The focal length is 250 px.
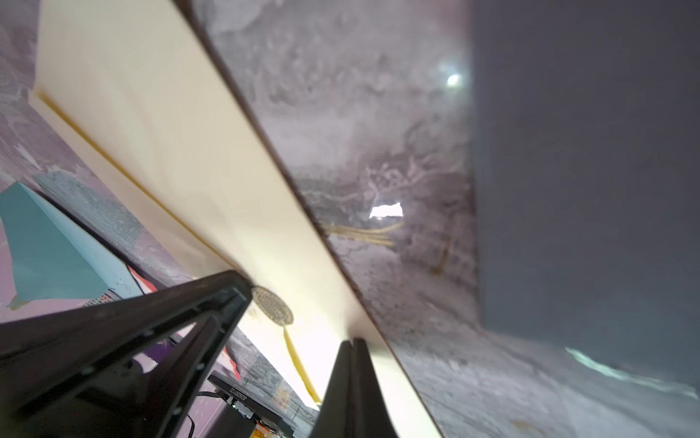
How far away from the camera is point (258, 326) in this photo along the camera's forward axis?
0.14 metres

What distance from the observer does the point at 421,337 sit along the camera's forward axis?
7.6 cm

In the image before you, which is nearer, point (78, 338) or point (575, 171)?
point (575, 171)

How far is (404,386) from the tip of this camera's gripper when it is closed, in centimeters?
2.8

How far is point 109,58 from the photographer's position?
0.210ft

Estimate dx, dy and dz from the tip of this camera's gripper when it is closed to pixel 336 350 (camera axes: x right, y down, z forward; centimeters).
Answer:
(-0.7, 0.7, 1.6)

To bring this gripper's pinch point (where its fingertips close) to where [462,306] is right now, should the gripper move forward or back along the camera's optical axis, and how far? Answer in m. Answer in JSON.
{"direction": "back", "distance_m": 0.035}

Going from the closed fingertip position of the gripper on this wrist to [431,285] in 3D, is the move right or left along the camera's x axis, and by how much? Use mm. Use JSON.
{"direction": "right", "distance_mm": 19}

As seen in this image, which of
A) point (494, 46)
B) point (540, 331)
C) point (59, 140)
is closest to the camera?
point (494, 46)

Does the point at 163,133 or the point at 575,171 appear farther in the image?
the point at 163,133

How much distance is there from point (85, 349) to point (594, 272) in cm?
13.0

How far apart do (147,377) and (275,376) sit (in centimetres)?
12.1

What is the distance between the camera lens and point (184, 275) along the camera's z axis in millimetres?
158

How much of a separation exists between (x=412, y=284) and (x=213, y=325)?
0.08 m

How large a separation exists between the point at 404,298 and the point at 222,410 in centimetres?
53.7

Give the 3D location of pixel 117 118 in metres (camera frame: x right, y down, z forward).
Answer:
(-0.076, -0.029, 0.080)

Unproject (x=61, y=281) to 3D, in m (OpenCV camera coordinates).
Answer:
(-0.334, 0.072, 0.283)

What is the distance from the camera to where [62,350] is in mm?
74

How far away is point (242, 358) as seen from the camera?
0.23 metres

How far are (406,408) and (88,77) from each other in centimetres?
16.6

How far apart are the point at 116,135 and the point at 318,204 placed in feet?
0.27

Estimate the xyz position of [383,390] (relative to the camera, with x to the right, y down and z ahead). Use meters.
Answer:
(0.015, 0.075, 0.112)

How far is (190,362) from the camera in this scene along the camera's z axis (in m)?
0.10

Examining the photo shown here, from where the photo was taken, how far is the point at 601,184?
0.03 m

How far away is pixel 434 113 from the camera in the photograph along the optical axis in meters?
0.04

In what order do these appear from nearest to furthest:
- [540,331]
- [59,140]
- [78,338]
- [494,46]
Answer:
1. [494,46]
2. [540,331]
3. [78,338]
4. [59,140]

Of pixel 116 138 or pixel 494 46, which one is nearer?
pixel 494 46
